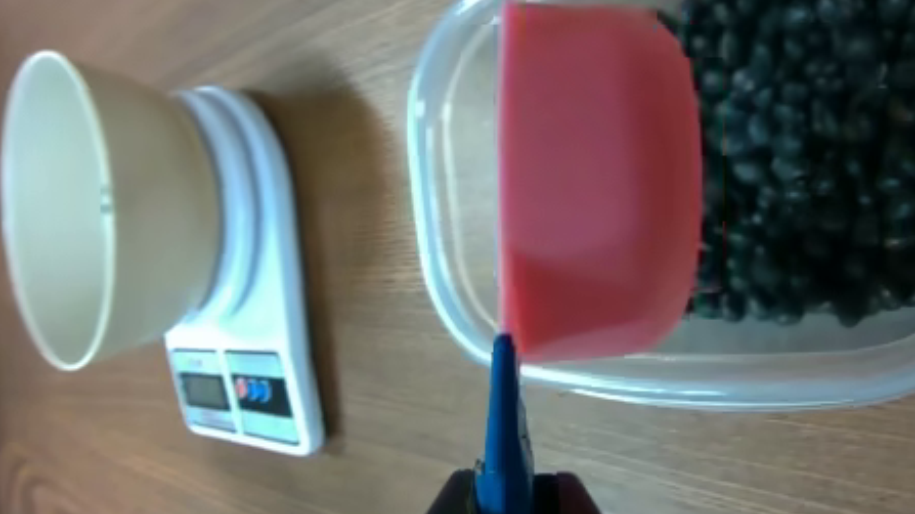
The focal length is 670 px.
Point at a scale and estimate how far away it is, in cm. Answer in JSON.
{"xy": [236, 345], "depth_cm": 39.7}
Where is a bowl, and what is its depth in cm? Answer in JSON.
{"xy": [105, 166], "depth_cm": 29.6}
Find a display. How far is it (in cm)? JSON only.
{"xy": [205, 388], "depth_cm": 43.4}
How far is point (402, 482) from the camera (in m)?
0.345
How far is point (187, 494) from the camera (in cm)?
51.3
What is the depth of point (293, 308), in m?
0.366
